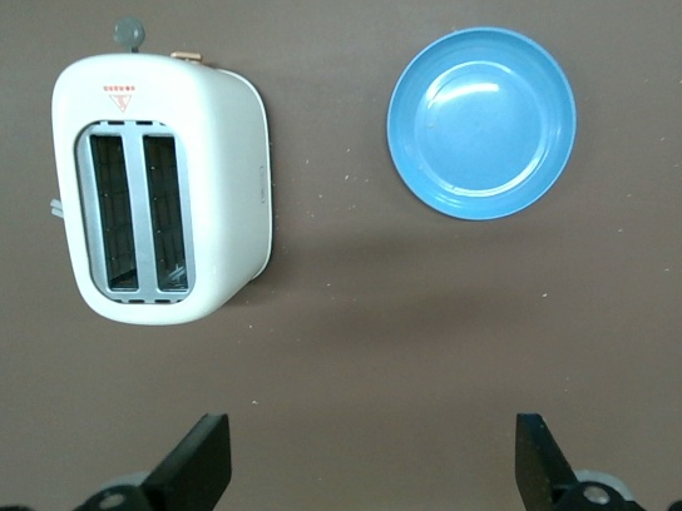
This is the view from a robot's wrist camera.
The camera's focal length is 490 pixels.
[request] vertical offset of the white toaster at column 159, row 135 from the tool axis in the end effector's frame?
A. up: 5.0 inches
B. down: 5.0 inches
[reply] A
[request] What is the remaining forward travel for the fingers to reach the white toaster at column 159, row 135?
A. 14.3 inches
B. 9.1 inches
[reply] B
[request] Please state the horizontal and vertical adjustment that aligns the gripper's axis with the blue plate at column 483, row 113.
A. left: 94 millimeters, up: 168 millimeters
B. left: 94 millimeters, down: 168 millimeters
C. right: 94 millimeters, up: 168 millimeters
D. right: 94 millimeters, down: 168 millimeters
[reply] C
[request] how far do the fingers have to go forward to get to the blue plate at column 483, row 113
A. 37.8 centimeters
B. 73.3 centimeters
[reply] A
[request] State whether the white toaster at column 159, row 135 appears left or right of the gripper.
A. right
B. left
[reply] B
